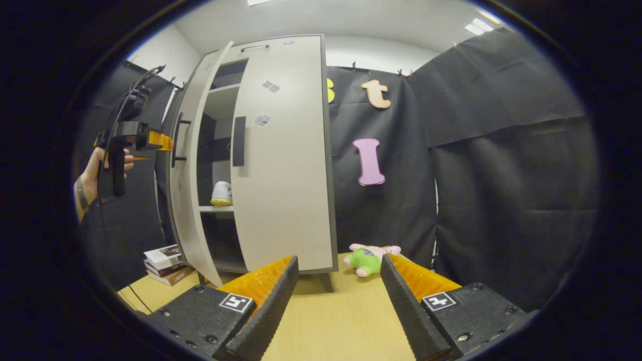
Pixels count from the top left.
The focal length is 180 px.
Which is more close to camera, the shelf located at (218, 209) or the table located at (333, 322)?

The table.

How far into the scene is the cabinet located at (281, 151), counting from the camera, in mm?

437 mm.

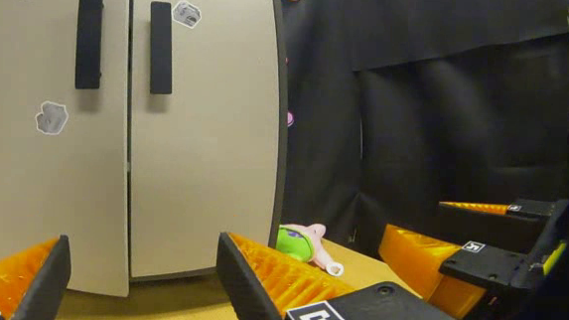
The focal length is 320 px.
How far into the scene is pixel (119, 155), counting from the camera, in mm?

351 mm.

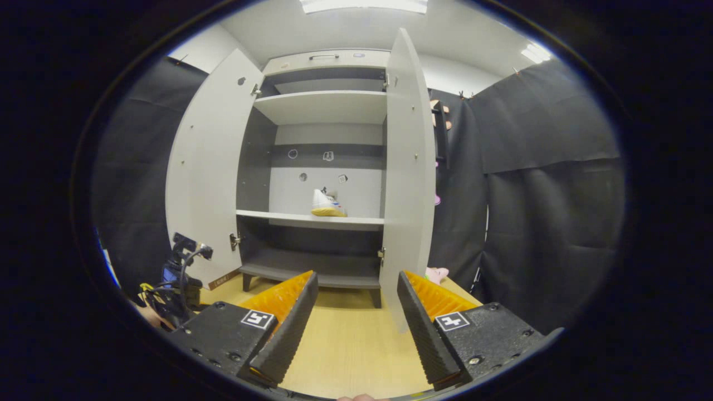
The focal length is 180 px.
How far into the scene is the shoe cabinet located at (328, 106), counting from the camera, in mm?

557 mm.

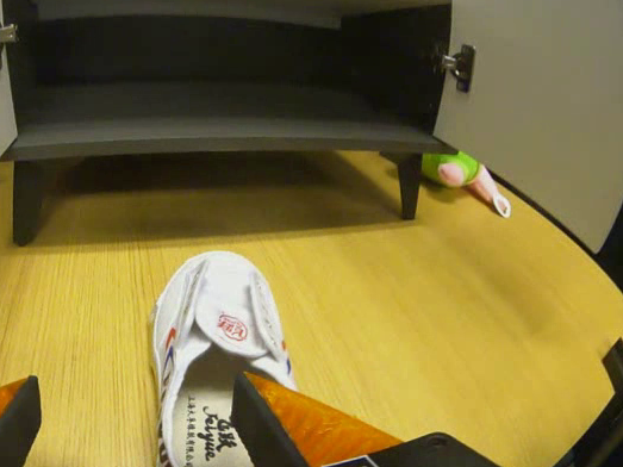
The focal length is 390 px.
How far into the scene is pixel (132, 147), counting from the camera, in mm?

325 mm.

